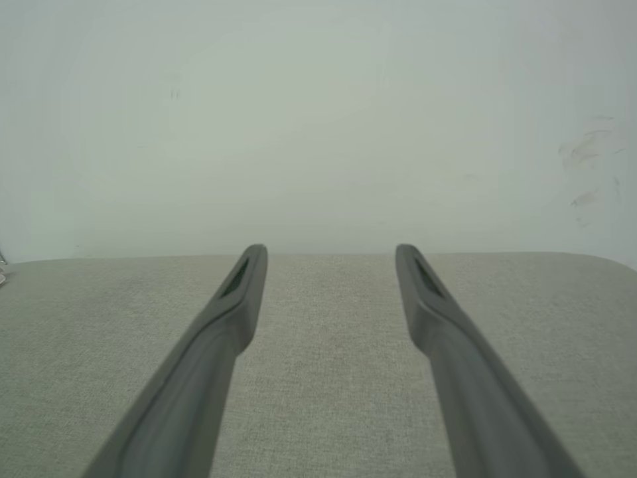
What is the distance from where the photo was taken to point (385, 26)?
503mm

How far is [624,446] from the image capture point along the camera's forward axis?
0.657 ft

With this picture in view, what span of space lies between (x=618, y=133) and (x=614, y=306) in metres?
0.361

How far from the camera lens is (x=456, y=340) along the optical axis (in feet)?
0.229

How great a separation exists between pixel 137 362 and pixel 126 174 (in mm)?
516

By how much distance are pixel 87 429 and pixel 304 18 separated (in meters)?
0.596

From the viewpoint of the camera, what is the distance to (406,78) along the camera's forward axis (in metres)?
0.530

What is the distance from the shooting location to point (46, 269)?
0.541 m

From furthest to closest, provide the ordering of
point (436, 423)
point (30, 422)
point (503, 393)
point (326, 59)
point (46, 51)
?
point (46, 51) > point (326, 59) > point (30, 422) > point (436, 423) > point (503, 393)

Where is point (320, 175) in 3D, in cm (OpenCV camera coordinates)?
(0.3, -12.3, 62.2)

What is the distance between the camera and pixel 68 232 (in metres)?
0.781

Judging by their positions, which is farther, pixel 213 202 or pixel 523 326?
pixel 213 202

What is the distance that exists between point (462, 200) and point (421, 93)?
208mm

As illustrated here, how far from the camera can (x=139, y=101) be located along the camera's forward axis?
618mm

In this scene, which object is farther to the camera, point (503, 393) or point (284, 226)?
point (284, 226)

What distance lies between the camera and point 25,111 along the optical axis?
2.178 feet

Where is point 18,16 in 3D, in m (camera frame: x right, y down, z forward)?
(-0.570, -0.422, 0.582)

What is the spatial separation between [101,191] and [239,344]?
31.26 inches

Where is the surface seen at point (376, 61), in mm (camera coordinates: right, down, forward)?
(96, -295, 526)

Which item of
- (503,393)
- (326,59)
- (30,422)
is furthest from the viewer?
(326,59)

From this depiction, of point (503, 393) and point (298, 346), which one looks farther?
point (298, 346)

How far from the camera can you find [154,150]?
2.148 ft

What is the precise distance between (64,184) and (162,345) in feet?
2.052
